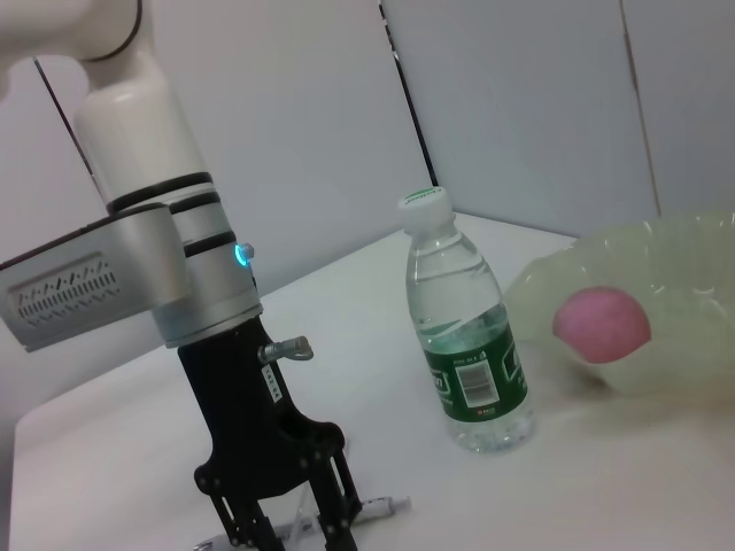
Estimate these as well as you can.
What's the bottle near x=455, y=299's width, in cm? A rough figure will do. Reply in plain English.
To grasp the bottle near x=455, y=299, the gripper must open about 6 cm.

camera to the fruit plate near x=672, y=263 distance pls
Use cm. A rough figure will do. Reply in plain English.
In this image, the depth of the fruit plate near x=672, y=263 is roughly 57 cm.

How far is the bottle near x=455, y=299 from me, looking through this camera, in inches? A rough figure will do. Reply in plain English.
In camera coordinates, the bottle near x=455, y=299 has a depth of 17 in.

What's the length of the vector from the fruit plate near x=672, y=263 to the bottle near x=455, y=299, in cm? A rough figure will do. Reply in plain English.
Taking depth into account, the fruit plate near x=672, y=263 and the bottle near x=455, y=299 are 24 cm apart.

